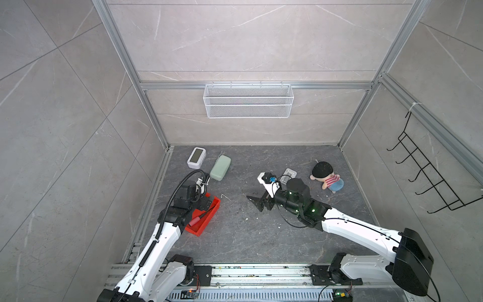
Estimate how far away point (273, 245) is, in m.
0.83
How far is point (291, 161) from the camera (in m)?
1.15
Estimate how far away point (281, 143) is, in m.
1.27
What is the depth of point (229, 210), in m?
0.94
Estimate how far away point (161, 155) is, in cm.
124.5
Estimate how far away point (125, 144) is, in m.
0.86
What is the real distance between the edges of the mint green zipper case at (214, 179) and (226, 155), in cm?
17.7
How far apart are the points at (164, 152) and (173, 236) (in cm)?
87.7
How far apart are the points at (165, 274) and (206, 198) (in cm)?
27.3
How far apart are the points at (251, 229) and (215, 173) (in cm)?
36.6
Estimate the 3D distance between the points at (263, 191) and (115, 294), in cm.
73.5
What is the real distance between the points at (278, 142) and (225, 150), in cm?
37.2
